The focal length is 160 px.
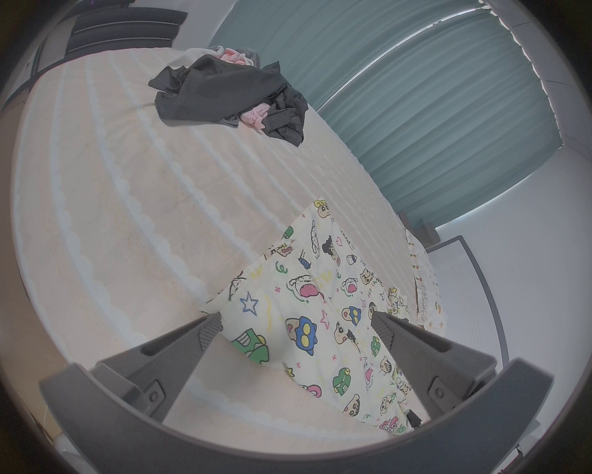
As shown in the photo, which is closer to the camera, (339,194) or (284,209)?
(284,209)

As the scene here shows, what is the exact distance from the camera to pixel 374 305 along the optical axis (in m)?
0.349

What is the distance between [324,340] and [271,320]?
0.092 meters

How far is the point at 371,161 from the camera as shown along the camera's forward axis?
130.8 centimetres

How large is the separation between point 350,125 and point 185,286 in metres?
1.591

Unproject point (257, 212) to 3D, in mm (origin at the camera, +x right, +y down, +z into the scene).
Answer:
(-58, -38, 242)

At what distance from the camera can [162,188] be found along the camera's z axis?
0.155 meters

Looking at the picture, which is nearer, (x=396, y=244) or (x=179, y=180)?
(x=179, y=180)

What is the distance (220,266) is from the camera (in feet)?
0.559

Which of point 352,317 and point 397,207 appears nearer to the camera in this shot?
point 352,317

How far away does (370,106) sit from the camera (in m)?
1.024

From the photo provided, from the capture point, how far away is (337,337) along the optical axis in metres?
0.230

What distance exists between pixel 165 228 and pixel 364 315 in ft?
1.251

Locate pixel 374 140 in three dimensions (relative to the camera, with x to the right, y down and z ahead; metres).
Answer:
(0.703, -0.847, 1.192)

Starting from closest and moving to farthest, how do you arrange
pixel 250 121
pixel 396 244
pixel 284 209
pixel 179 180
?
pixel 179 180
pixel 284 209
pixel 250 121
pixel 396 244

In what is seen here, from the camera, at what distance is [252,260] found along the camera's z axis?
0.201m

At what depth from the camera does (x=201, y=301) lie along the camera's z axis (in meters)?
0.141

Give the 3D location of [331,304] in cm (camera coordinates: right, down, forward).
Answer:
(6.2, 11.4, 25.6)

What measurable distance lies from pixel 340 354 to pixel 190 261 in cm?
25.6

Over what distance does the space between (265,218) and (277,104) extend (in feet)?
1.134

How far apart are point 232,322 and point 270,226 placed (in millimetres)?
146

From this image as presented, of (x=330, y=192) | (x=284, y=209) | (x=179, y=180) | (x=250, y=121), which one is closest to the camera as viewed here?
(x=179, y=180)

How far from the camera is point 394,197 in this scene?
1.431 meters
